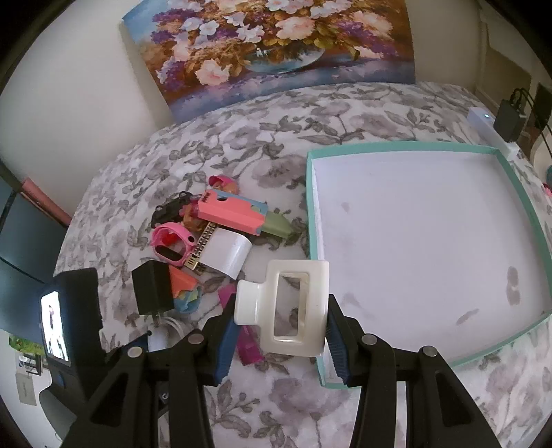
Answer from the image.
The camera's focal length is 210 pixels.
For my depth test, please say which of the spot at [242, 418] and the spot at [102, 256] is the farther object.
The spot at [102, 256].

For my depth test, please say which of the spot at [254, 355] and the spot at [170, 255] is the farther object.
The spot at [170, 255].

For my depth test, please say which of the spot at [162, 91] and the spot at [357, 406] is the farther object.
The spot at [162, 91].

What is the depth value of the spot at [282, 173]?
I'd say 26.1 cm.

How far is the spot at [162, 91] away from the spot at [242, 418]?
Approximately 64.4 cm.

